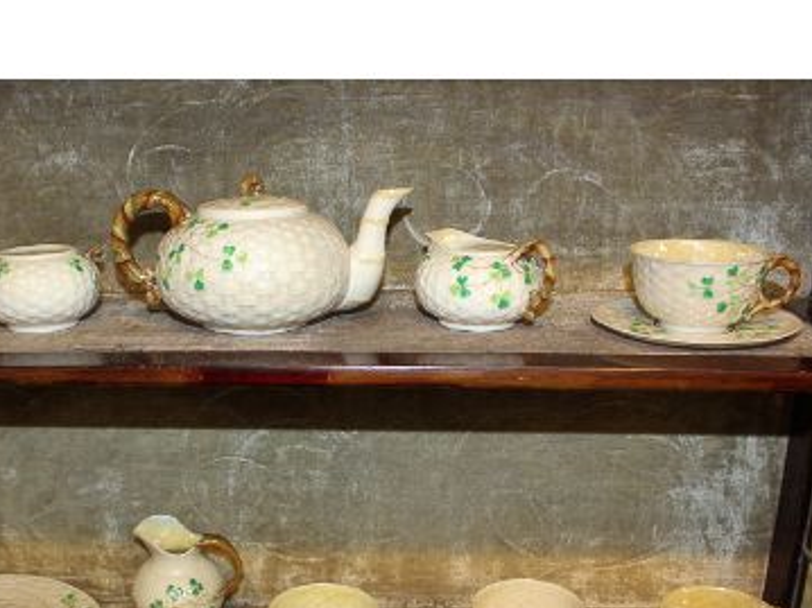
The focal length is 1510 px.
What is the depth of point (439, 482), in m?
1.309
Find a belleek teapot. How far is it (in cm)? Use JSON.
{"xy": [254, 258], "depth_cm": 106.5}
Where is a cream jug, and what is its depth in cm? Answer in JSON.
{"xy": [485, 281], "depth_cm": 109.1}
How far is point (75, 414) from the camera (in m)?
1.313
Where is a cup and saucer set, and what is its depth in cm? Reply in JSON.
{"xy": [704, 294], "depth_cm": 106.6}
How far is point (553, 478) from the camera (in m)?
1.301
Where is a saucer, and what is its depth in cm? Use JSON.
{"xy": [727, 340], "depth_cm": 107.5}
